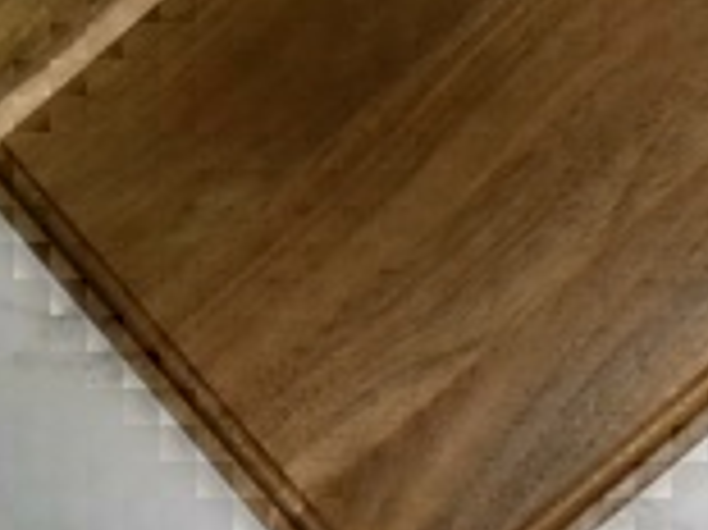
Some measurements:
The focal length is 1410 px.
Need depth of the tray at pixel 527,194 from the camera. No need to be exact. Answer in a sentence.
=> The depth at the tray at pixel 527,194 is 447 millimetres.
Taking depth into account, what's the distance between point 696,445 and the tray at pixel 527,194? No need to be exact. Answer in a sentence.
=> Taking depth into account, point 696,445 and the tray at pixel 527,194 are 98 millimetres apart.
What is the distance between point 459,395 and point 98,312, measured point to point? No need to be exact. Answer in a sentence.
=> From point 459,395 to point 98,312 it is 122 millimetres.
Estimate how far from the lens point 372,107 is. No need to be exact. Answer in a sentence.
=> Point 372,107 sits 455 millimetres from the camera.
